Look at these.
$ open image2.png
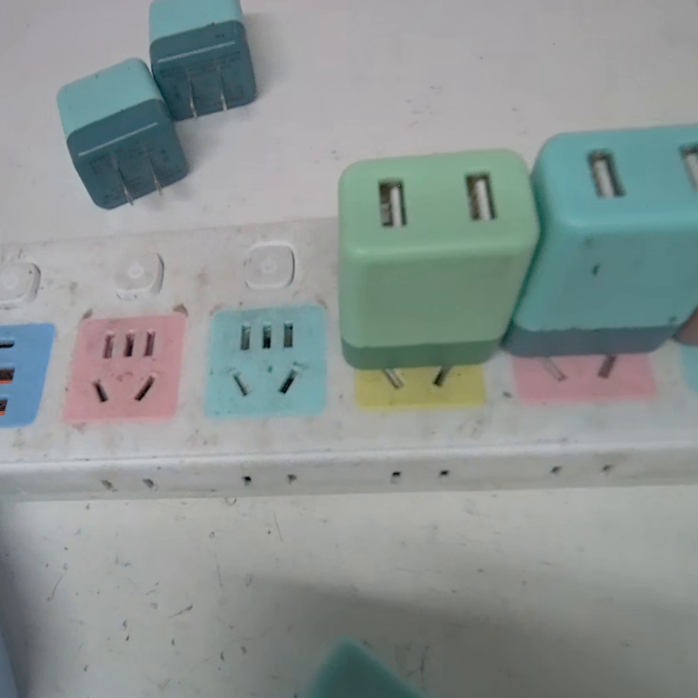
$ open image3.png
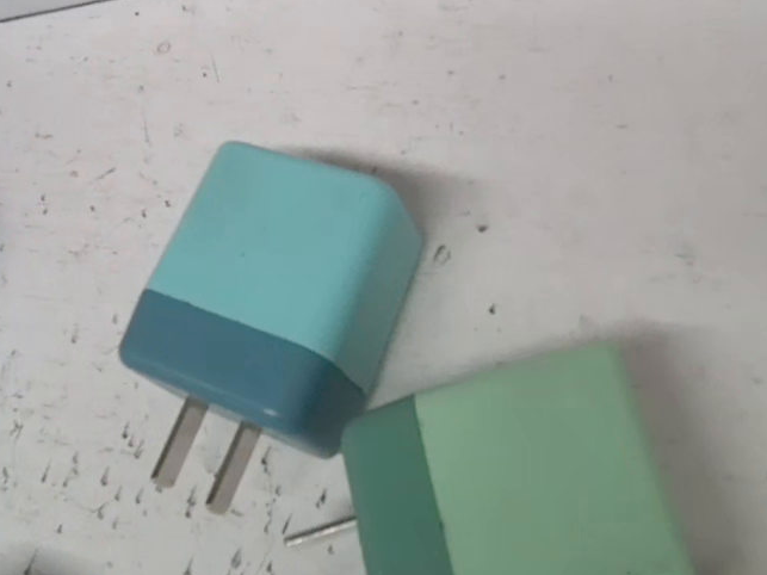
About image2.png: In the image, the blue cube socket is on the left.
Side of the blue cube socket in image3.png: left.
